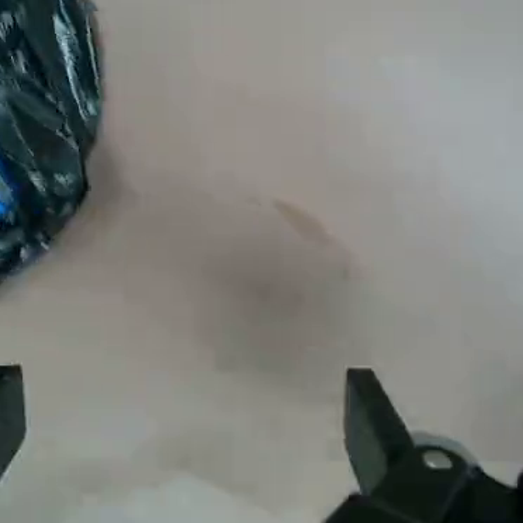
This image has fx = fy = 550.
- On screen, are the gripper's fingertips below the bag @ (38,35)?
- Yes.
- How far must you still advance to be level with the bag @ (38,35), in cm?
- 30.3 centimetres from the fingertips.
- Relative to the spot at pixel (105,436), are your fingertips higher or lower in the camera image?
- In the camera image, the fingertips appear higher than the spot at pixel (105,436).
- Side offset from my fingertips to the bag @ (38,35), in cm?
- Roughly 14.1 centimetres to the left for the bag @ (38,35).
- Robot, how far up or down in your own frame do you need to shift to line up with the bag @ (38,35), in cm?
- 14.5 centimetres up.
